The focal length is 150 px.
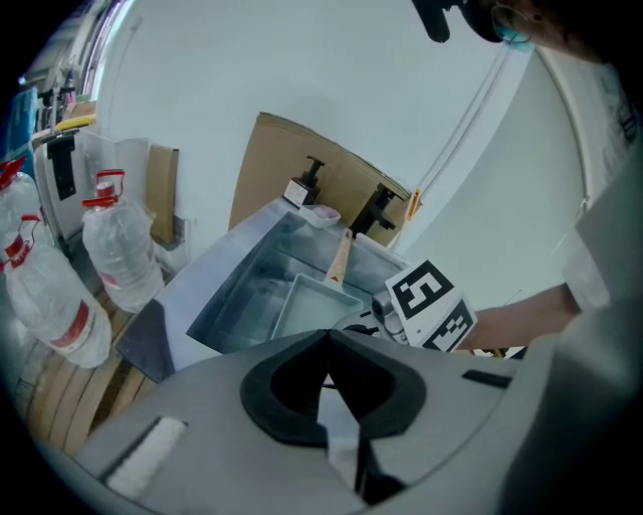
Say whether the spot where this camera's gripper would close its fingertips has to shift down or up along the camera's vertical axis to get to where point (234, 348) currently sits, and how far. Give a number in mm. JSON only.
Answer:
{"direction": "down", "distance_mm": 97}

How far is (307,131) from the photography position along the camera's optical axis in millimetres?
383

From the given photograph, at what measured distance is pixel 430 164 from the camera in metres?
0.406

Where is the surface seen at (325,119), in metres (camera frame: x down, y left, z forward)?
(-0.415, -0.004, 0.367)

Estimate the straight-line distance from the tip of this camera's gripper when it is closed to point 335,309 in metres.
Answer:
0.230

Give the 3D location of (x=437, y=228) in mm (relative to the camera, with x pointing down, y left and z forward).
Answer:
(-113, -469, 534)

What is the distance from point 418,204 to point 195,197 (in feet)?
2.994

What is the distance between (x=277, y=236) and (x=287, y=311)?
21.0 centimetres

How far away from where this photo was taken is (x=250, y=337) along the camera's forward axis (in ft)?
0.769

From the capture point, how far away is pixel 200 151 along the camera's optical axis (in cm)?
42.9

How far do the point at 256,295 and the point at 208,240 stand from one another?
591 millimetres

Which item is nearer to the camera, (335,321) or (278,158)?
(335,321)

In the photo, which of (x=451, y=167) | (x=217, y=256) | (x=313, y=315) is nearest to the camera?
(x=217, y=256)

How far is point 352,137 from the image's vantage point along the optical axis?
39.2 cm

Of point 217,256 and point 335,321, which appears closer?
point 217,256

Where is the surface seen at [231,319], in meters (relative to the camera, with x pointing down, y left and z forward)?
(0.114, 0.166, 0.238)

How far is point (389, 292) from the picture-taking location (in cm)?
16.5

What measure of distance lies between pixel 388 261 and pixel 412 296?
333 mm

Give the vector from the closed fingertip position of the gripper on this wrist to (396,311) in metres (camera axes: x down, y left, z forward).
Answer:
(0.003, -0.067, 0.033)

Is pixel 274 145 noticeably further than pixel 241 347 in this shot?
Yes

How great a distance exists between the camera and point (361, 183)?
0.447 m

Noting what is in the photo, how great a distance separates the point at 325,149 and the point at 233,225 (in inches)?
18.37

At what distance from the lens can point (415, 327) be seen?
0.109 m

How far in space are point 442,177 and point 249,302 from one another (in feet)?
2.225

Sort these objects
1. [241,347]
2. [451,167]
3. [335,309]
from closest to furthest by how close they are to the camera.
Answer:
[241,347] → [335,309] → [451,167]

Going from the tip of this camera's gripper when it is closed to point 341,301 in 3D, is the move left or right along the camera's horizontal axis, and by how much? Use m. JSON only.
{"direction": "right", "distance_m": 0.033}

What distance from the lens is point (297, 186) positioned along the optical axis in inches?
14.89
